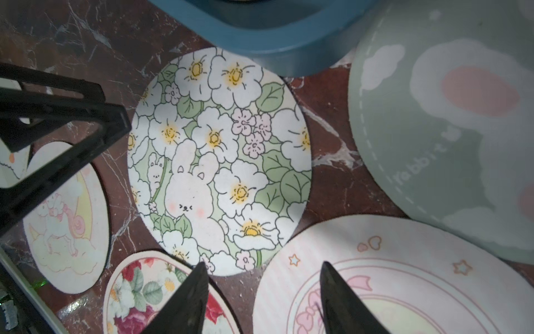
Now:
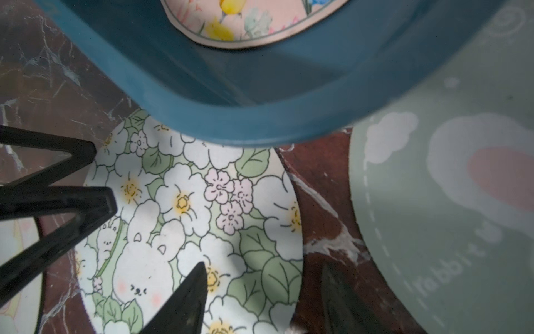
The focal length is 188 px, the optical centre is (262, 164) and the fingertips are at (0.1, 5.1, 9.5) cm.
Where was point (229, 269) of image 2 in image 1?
[255, 184]
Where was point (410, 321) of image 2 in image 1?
[389, 203]
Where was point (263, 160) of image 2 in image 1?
[278, 97]
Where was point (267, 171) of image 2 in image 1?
[282, 106]
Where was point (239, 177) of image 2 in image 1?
[259, 113]
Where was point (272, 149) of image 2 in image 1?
[286, 87]
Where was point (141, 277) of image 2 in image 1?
[186, 198]
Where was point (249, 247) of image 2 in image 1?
[270, 166]
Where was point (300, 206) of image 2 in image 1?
[309, 130]
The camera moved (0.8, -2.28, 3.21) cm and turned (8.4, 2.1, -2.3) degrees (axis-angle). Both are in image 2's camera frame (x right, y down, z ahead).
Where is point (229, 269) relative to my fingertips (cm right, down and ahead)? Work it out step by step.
In image 1: (255, 184)
Lens distortion: small, but non-square pixels can throw off triangulation
Depth ≈ 11.3 cm
Right of the camera ≈ -1.9 cm
Down from the camera ≈ 5.9 cm
From the fingertips = (right, down, depth) - fingertips = (-1.9, 5.9, 11.3) - (0.1, 5.1, 9.5) = (-2.0, 0.8, 1.8) cm
If I closed now, would that point be between the fingertips? maybe
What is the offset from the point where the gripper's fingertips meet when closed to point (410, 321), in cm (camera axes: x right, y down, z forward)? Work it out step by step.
In image 1: (389, 203)
Lens distortion: small
Without the rotation = (389, 203) rotated by (-8.4, -2.1, 2.3) degrees = (382, 237)
Parallax in y = 237 - 321 = -84 px
Pixels from centre = 237 - 164 = 73 px
Depth = (focal length × move down - pixels from centre × move ahead) / parallax = (188 × (-2.28) - 73 × 3.21) / (-84) = (-428.64 - 234.33) / (-84) = -662.97 / (-84) = 7.9 cm
Right of the camera ≈ 6.3 cm
Down from the camera ≈ 6.2 cm
From the fingertips = (right, down, depth) - fingertips = (6.3, 6.2, 7.9) - (0.1, 5.1, 9.5) = (6.2, 1.1, -1.6) cm
If I closed now, would that point be between the fingertips? no
